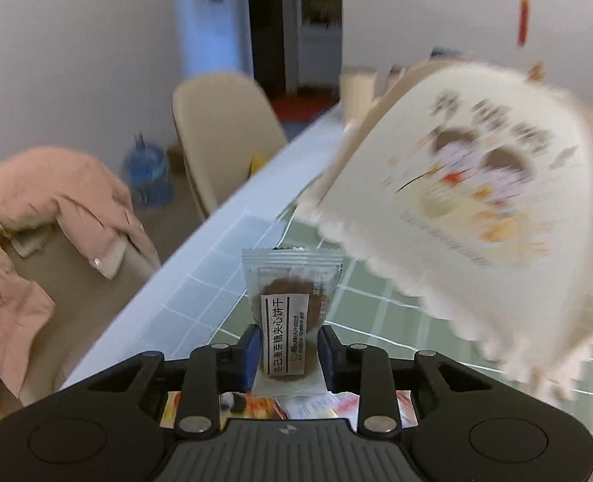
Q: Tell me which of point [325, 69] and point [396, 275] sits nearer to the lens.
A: point [396, 275]
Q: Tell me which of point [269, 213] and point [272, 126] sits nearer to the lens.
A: point [269, 213]
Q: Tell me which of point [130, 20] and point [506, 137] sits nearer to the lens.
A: point [506, 137]
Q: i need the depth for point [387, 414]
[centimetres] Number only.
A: 5.8
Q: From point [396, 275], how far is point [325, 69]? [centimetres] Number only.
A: 382.7
